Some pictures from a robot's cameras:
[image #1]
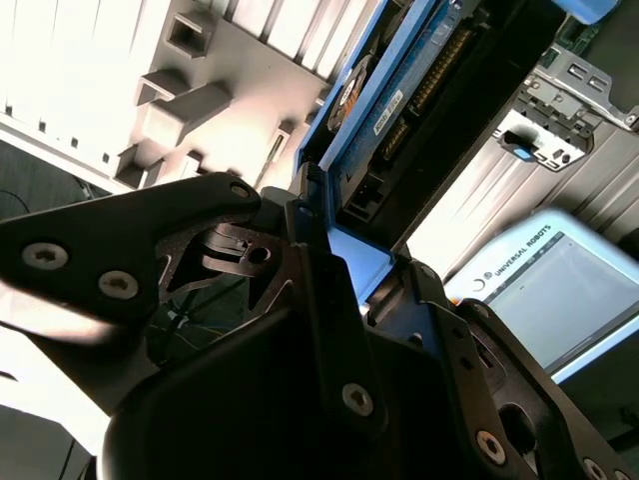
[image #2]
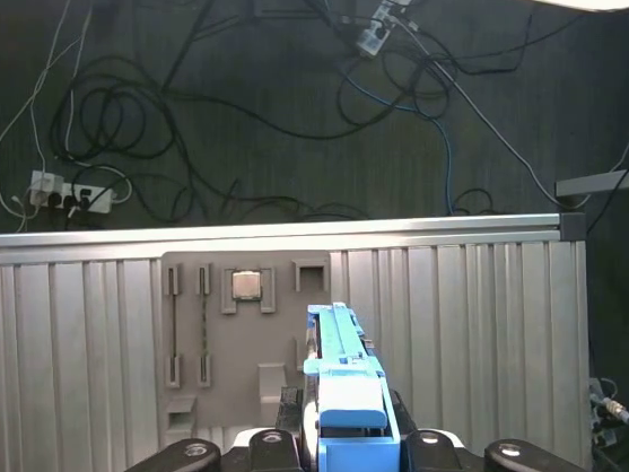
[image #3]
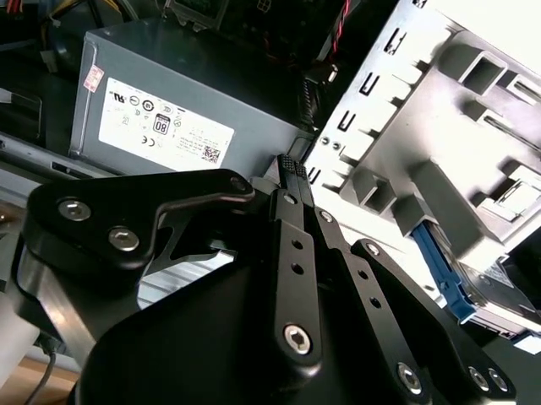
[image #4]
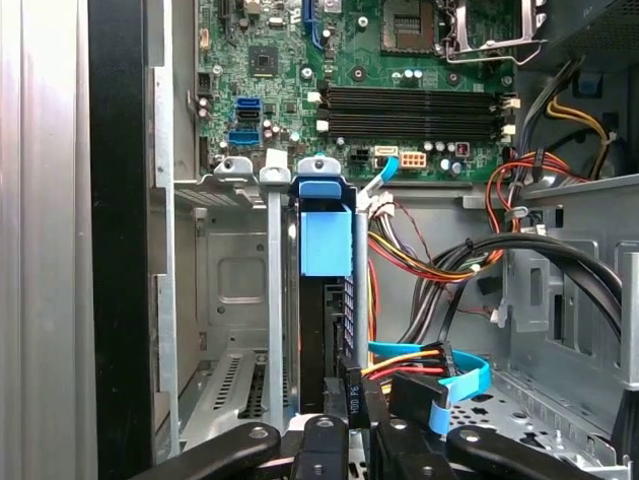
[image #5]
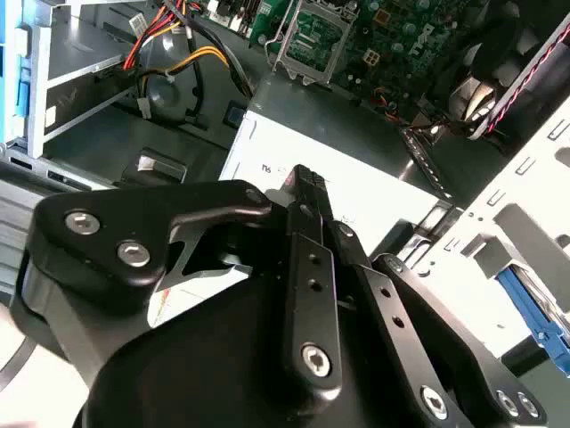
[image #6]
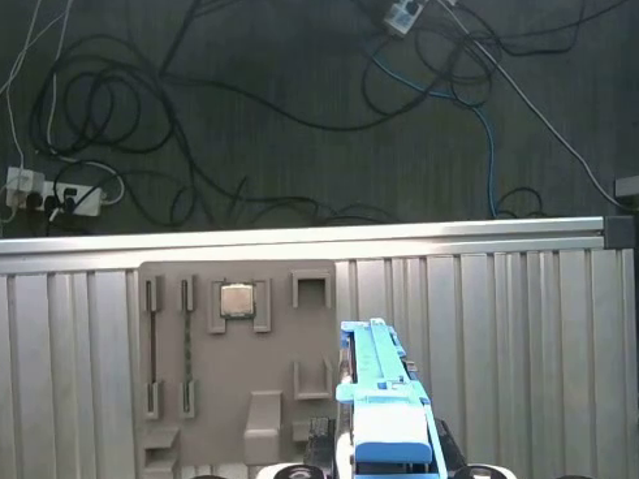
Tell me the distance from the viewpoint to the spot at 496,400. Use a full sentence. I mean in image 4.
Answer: From the lens, the spot at 496,400 is about 26.1 cm away.
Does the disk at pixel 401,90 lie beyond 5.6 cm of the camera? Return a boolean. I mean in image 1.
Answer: True
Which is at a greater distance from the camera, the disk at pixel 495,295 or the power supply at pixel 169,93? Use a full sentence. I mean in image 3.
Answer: Comparing how far the disk at pixel 495,295 and the power supply at pixel 169,93 are from the camera, the farther is the disk.
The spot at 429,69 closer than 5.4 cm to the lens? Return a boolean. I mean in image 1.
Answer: False
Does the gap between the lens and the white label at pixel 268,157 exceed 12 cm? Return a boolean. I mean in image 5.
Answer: True
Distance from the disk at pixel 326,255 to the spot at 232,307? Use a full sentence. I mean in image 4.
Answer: The actual distance between the spot at 232,307 and the disk at pixel 326,255 is close to 17.3 cm.
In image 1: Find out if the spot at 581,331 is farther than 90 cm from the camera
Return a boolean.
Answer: False
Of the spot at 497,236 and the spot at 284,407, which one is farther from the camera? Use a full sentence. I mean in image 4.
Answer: Comparing the spot at 284,407 with the spot at 497,236, the object at greater depth is the spot at 497,236.
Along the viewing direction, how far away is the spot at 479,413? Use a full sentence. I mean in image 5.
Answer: From where the picture was taken, the spot at 479,413 is about 7.7 cm away.
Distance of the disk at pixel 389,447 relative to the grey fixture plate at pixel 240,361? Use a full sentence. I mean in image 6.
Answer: The actual distance between the grey fixture plate at pixel 240,361 and the disk at pixel 389,447 is close to 46.1 cm.
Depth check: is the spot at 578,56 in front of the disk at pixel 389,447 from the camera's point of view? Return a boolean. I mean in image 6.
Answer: False
